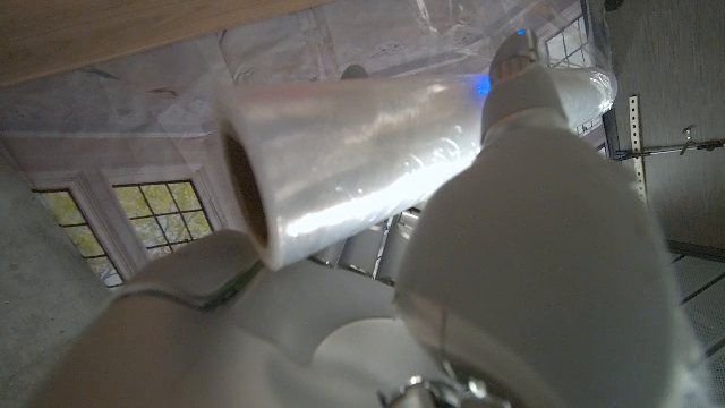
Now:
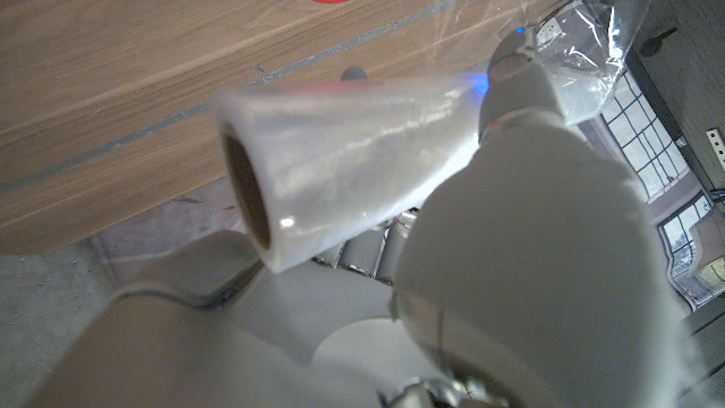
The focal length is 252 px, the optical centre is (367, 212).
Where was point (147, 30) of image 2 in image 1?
out of view
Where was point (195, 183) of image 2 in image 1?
[107, 51]
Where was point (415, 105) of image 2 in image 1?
moved
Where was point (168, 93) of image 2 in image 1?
out of view
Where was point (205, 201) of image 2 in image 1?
[124, 77]
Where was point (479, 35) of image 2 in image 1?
out of view
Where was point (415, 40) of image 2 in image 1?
out of view
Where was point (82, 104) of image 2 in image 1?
out of view
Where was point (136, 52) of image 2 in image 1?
out of view
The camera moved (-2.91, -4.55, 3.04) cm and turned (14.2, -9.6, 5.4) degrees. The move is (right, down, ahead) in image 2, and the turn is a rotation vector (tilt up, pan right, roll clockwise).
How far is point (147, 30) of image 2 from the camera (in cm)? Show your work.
Same point in image 1: out of view, so can't triangulate
Depth by eye ≈ 28.8 cm
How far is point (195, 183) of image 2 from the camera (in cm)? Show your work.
Same point in image 1: (107, 51)
Lens distortion: small, but non-square pixels can throw off triangulation
Depth by eye ≈ 62.6 cm
